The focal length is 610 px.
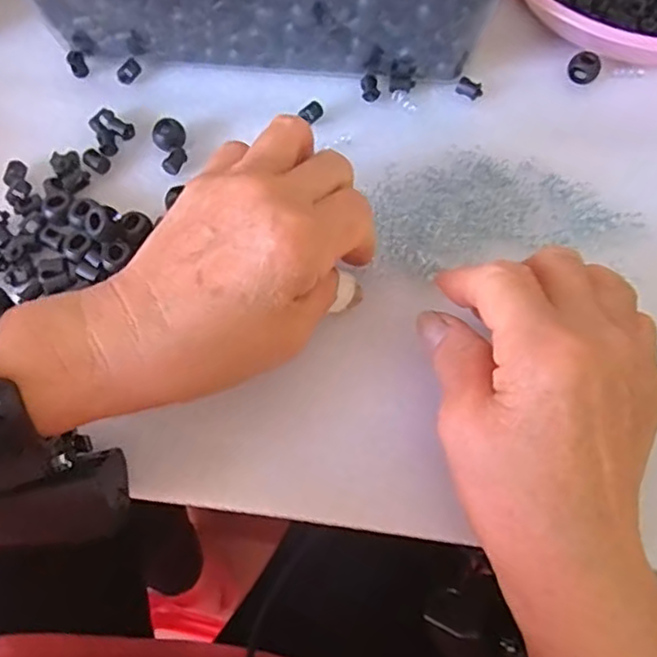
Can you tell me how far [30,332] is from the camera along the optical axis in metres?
0.211

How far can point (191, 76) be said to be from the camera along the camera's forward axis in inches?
14.53

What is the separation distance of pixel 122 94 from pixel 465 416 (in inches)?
11.25

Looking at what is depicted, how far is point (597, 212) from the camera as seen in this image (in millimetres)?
315

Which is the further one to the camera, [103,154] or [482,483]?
[103,154]

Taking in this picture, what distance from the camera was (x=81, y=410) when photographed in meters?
0.217

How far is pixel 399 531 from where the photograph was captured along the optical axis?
257 mm

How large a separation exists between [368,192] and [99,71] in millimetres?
189

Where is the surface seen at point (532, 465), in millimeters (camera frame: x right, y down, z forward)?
(66, 44, 198)

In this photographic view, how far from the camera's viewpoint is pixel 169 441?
0.890ft

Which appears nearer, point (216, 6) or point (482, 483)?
point (482, 483)

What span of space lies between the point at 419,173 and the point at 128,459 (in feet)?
0.673

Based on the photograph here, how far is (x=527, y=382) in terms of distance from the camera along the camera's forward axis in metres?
0.197

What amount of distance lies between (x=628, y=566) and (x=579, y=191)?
193 millimetres

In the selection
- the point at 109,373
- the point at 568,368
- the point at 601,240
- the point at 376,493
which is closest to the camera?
the point at 568,368

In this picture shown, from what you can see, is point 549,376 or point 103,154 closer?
point 549,376

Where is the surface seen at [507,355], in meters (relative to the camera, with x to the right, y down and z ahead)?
(0.061, 0.009, 0.207)

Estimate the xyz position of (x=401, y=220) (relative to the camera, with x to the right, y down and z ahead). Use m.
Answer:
(0.038, -0.056, 0.315)

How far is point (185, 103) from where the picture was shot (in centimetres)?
35.9

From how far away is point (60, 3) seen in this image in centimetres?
33.7

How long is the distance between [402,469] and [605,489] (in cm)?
8.7

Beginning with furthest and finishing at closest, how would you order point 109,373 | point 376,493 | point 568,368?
point 376,493, point 109,373, point 568,368

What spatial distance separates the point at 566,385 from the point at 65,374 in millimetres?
165
